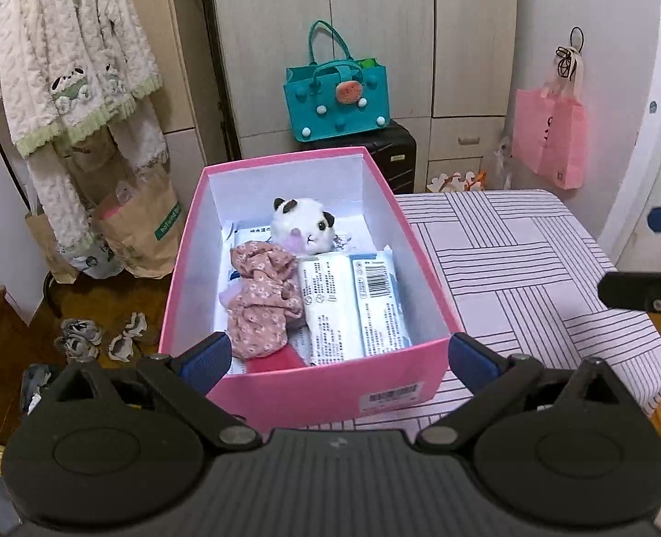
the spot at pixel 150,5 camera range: 0.783 m.
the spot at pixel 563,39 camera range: 0.720 m.
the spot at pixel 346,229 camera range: 0.463 m.
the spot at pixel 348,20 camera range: 0.878 m.
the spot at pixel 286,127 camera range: 1.108 m.
